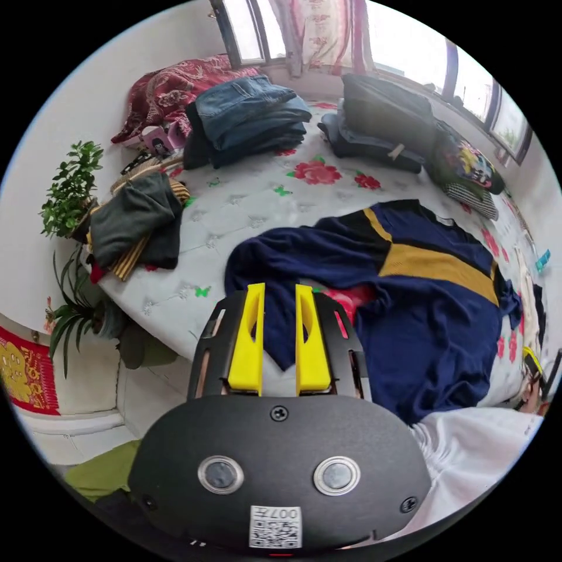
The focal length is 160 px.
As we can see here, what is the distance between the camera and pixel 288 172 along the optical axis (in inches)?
20.00

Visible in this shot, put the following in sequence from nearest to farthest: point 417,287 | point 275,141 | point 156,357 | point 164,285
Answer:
1. point 417,287
2. point 164,285
3. point 275,141
4. point 156,357

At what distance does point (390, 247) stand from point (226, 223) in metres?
0.461

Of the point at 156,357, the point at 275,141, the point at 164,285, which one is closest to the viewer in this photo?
the point at 164,285

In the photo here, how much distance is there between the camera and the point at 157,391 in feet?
3.819

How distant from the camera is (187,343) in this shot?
1.165 ft

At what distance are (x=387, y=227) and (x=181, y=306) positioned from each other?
0.600m

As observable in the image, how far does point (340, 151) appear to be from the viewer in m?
0.493

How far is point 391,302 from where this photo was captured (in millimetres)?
307

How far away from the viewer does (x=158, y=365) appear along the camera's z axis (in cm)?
110.6

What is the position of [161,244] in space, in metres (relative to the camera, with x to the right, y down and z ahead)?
(-0.376, -0.128, 0.419)

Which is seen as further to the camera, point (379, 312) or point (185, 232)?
point (185, 232)

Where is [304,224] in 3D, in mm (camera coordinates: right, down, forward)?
(58, -165, 423)

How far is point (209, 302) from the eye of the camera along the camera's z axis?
0.382m

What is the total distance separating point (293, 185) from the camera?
1.582ft

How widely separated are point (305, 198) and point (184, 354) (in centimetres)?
55.2

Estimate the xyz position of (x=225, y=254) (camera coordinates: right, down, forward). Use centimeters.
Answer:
(-15.6, -8.4, 42.0)

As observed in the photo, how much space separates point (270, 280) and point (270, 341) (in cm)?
13.6

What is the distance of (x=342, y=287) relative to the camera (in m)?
0.355

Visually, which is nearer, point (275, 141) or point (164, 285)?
point (164, 285)

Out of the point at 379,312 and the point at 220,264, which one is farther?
the point at 220,264

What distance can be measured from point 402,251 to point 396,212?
0.480 feet

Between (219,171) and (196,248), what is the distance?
381mm
